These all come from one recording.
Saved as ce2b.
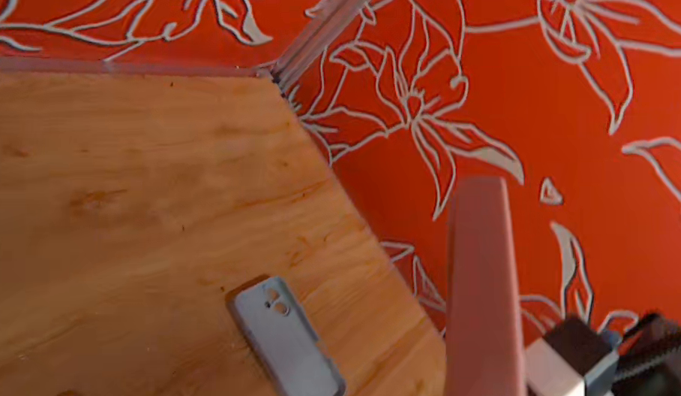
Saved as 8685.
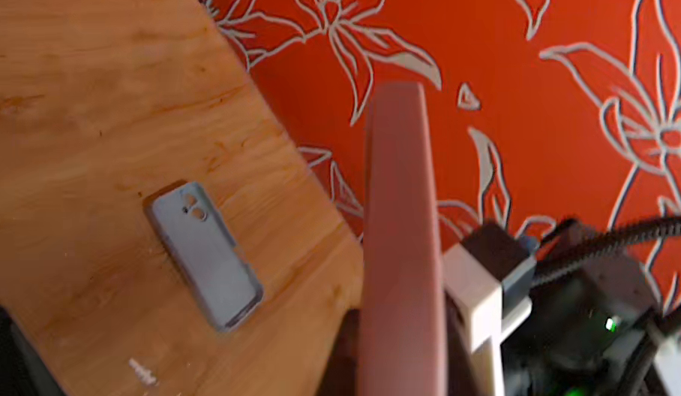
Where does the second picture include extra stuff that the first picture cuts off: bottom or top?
bottom
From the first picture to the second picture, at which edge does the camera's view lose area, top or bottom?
top
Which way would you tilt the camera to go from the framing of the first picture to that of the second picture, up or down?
down
